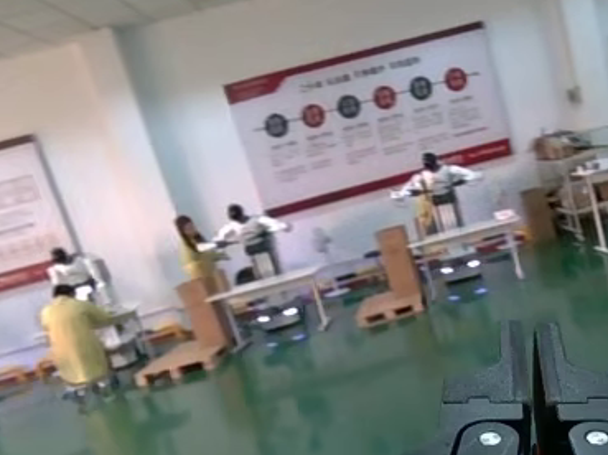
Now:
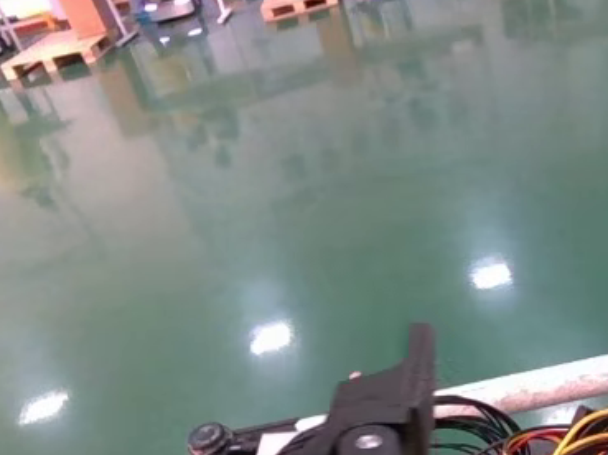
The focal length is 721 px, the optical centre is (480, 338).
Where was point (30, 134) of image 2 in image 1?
[149, 431]
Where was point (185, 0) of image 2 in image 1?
[292, 312]
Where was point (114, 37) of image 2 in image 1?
[231, 346]
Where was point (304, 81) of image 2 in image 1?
[392, 379]
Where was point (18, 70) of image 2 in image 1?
[148, 377]
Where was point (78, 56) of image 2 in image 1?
[199, 364]
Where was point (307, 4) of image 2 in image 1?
[396, 312]
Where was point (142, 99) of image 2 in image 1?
[248, 397]
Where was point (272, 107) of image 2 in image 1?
[364, 405]
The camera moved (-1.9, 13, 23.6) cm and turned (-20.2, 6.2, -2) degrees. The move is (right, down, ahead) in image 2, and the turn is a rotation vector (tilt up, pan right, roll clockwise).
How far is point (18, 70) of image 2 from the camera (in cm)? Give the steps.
In image 1: (148, 377)
Lens distortion: small
Corrected for the turn = (148, 377) rotated by (20.2, -6.2, 2) degrees = (31, 95)
Disparity in y = 95 - 70 = 25 px
Pixels from centre = 95 - 338 = -243 px
Depth = (focal length * move down - pixels from centre * move ahead) / disparity = (721 * 13 - (-243) * 23.6) / 25 = (9373 - (-5734.8)) / 25 = 15107.8 / 25 = 604.3 cm
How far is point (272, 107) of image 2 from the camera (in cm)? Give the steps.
In image 1: (364, 405)
Lens distortion: small
Corrected for the turn = (364, 405) rotated by (20.2, -6.2, 2) degrees = (279, 139)
Disparity in y = 139 - 107 = 32 px
Pixels from centre = 139 - 338 = -199 px
Depth = (focal length * move down - pixels from centre * move ahead) / disparity = (721 * 13 - (-199) * 23.6) / 32 = (9373 - (-4696.4)) / 32 = 14069.4 / 32 = 439.7 cm
